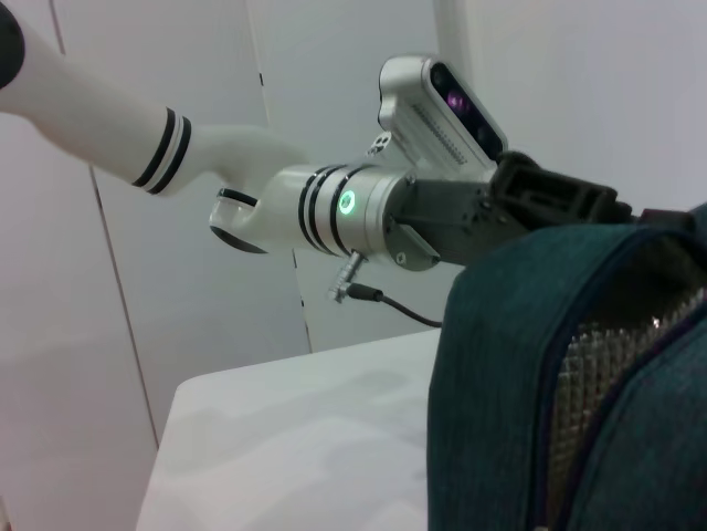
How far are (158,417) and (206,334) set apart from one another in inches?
8.29

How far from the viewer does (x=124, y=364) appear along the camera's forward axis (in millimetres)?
1439

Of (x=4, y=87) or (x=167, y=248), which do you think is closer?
(x=4, y=87)

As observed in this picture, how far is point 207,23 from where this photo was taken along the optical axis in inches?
55.99

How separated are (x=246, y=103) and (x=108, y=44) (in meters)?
0.31

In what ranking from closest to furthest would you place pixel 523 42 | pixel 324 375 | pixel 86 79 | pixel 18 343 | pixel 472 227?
pixel 472 227 → pixel 86 79 → pixel 324 375 → pixel 523 42 → pixel 18 343

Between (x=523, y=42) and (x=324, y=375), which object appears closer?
(x=324, y=375)

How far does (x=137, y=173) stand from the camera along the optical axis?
0.45m

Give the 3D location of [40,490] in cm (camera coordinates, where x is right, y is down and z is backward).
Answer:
(-70.6, 49.1, -148.7)

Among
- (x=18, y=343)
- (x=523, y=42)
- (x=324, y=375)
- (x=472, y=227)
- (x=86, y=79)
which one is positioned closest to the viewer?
(x=472, y=227)

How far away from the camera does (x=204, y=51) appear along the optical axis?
4.693 feet

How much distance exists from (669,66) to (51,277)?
1198mm

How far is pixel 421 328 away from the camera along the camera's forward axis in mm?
1511

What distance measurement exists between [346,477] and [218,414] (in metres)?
0.17

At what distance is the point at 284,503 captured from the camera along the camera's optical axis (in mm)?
440

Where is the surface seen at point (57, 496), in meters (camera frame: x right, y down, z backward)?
(-0.670, 0.506, -1.495)

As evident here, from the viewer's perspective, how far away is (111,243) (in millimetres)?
1396

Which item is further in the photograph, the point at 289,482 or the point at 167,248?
the point at 167,248

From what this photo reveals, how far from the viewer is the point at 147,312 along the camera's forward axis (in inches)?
56.36

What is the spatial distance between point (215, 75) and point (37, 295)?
59.0cm

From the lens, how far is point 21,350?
140.8 centimetres

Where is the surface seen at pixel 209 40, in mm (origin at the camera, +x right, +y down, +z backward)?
(-321, -481, -1427)

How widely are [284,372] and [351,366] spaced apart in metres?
0.07
